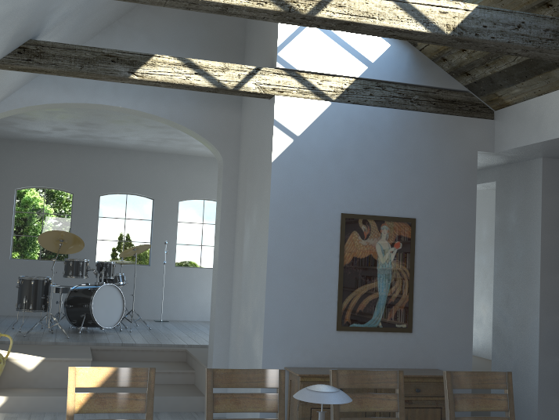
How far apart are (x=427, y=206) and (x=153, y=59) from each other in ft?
9.27

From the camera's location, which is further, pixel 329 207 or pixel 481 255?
pixel 481 255

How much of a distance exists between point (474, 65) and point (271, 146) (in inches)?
77.6

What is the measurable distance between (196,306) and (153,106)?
5.88 metres

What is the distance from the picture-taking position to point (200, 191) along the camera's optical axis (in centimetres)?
1243

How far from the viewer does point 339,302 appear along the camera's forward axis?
6204mm

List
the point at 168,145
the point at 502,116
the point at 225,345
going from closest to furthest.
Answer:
the point at 502,116
the point at 225,345
the point at 168,145

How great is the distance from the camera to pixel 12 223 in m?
11.5

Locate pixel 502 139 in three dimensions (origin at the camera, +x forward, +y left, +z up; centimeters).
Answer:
(666, -210, 66)

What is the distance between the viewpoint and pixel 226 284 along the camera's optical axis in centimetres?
722

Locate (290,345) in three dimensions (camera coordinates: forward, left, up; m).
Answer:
(6.06, -0.10, -1.18)

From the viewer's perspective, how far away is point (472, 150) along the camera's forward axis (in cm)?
670

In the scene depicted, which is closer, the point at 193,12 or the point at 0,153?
the point at 193,12

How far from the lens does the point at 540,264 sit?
269 inches

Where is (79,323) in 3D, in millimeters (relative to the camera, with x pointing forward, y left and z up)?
(9647, 2808, -1588)

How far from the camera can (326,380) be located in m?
5.79

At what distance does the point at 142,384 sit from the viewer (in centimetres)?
376

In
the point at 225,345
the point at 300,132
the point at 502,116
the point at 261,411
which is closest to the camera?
the point at 261,411

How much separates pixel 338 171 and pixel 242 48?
2.02m

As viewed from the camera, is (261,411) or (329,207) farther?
(329,207)

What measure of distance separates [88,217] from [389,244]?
6.93 m

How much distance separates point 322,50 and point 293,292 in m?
2.19

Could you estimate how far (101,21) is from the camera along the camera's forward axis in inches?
262
